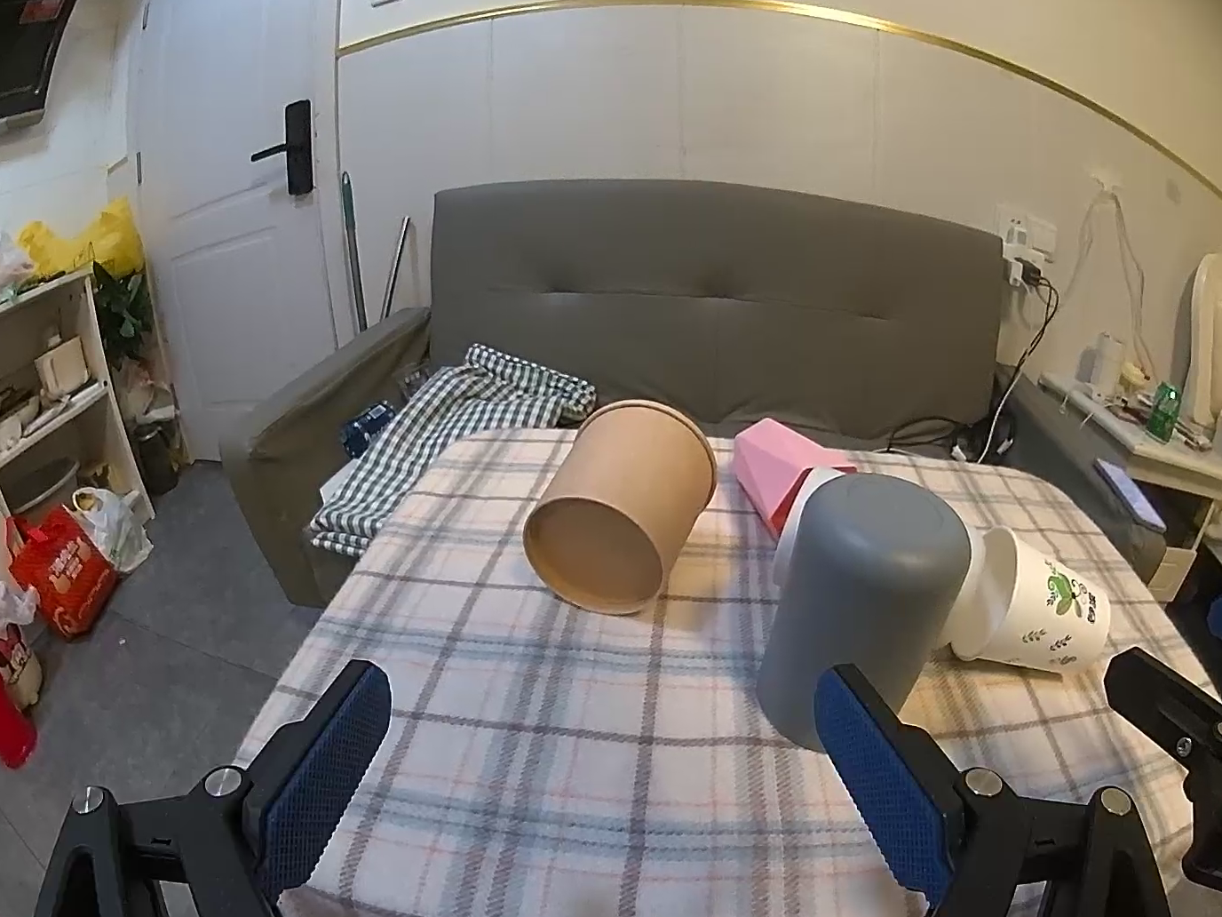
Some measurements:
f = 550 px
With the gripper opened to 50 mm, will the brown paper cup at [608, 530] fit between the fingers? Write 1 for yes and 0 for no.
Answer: 0
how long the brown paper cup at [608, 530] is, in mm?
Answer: 116 mm
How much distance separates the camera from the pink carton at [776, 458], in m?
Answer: 0.315 m
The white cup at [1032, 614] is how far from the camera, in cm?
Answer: 19.6 cm
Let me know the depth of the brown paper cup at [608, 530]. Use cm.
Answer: 25.0 cm
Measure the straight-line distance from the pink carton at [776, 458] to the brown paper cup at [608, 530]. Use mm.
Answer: 128 mm
